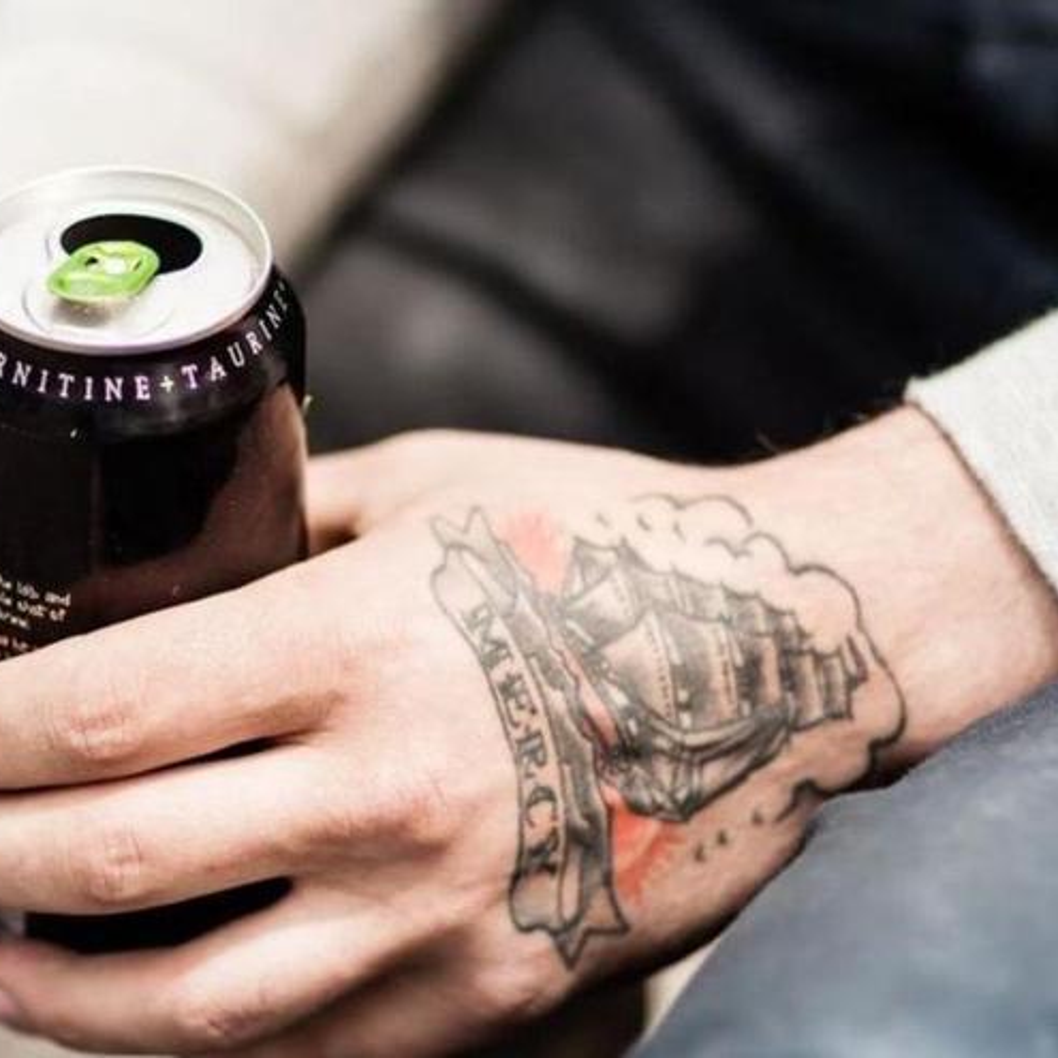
### How far is the black can at column 112, row 439 from me, looking through this camera, in centimetres? Number only.
51.3

